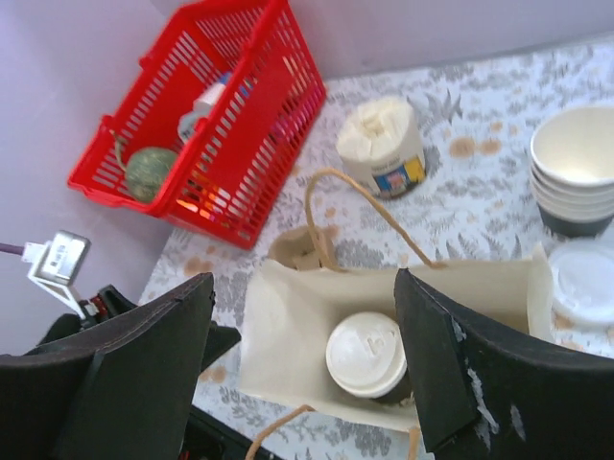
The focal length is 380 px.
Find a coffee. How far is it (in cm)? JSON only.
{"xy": [365, 354], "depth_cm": 38.7}
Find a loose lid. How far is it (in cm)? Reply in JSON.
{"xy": [585, 282], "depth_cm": 41.3}
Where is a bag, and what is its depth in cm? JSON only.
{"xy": [289, 327], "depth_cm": 35.9}
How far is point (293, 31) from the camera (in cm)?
66.0
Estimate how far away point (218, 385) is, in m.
0.631
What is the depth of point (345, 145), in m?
0.553
